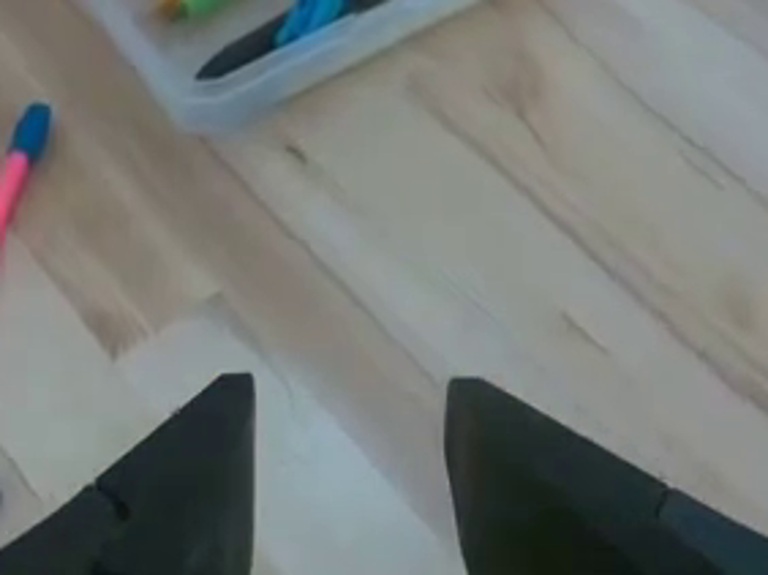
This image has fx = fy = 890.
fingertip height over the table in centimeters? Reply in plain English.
The fingertips are 17.1 cm off the table.

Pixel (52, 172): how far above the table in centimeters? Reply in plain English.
Relative to the table, the height of pixel (52, 172) is 0.0 cm.

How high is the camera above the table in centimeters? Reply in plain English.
The lens's height over the table is 27.4 cm.

